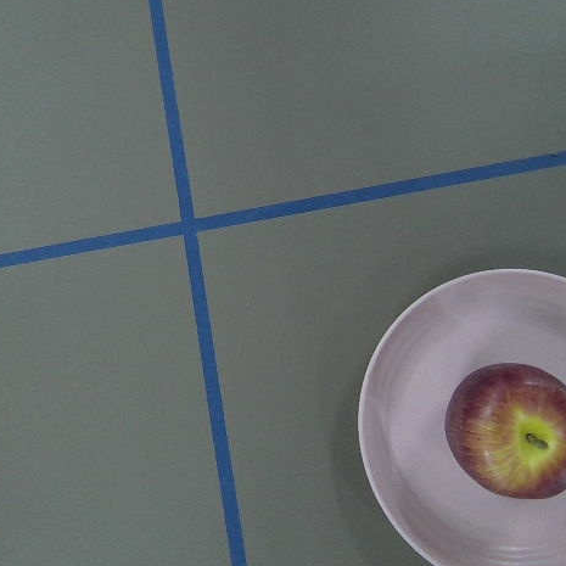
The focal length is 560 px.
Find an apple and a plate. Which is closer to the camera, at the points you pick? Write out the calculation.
Apple: pixel (520, 432), depth: about 31.5 cm
Plate: pixel (538, 318), depth: about 38.1 cm
Depths: 31.5 < 38.1
Closer: apple
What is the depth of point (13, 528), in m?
0.395
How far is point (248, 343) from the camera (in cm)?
40.2
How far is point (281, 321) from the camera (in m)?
0.403
